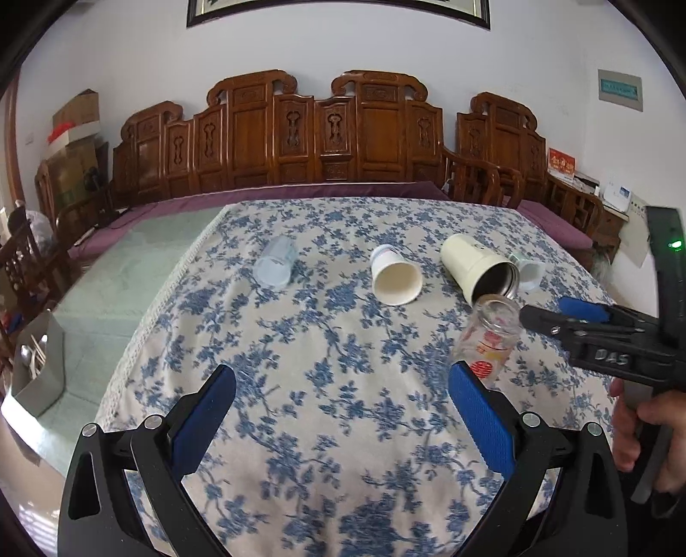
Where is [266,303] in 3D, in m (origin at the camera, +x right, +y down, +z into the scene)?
(-0.113, 0.018, 0.382)

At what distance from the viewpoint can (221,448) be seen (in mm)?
206

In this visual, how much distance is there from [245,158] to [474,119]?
1339mm

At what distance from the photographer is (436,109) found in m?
1.147

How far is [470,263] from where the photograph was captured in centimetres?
35.0

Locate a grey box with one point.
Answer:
(39, 369)

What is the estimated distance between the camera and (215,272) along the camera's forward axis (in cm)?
44.7

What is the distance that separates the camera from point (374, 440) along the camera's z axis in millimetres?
223

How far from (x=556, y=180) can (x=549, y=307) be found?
57.84 inches

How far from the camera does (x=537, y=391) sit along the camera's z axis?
24.7 cm

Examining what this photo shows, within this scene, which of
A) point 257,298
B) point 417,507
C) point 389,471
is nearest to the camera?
point 417,507

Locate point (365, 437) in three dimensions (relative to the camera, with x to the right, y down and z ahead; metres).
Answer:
(0.023, 0.141, 0.226)

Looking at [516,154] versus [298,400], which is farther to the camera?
[516,154]

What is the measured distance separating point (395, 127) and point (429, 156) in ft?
0.805

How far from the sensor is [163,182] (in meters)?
1.240

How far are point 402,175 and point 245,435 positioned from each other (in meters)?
1.399

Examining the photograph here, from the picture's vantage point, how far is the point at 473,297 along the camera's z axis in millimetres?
367

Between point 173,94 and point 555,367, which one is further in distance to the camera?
point 173,94
